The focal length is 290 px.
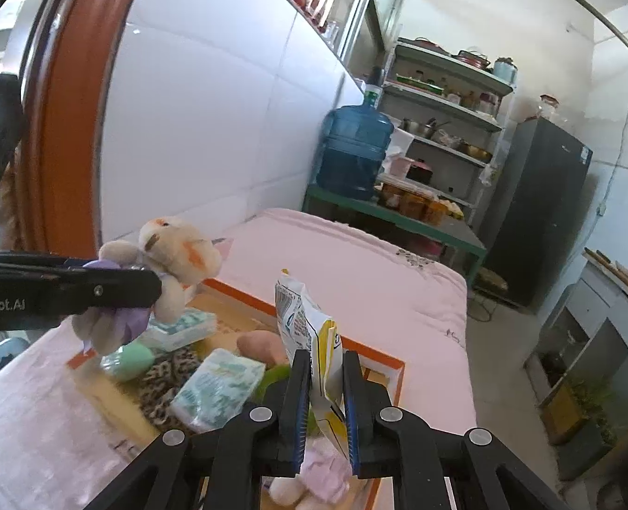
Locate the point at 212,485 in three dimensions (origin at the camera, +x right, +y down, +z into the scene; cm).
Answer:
(-2.4, 5.1, 4.6)

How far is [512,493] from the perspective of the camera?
0.126ft

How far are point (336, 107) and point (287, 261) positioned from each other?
941mm

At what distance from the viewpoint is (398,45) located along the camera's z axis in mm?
1740

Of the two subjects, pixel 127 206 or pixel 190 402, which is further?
pixel 127 206

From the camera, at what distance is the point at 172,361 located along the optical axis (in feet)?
0.79

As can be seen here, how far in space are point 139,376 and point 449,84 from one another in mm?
2725

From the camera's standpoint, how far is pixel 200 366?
0.745 ft

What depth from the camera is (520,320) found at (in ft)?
5.78

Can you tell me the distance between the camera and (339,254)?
0.61 metres

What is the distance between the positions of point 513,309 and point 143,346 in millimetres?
2469

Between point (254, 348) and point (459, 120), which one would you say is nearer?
point (254, 348)

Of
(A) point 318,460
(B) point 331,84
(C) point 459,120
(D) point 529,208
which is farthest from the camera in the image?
(C) point 459,120

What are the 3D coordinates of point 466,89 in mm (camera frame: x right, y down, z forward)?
(1293, -1488, 1946)

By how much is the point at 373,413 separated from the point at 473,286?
225.5 cm

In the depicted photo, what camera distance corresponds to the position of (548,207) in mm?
1613

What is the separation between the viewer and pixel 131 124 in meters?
0.30
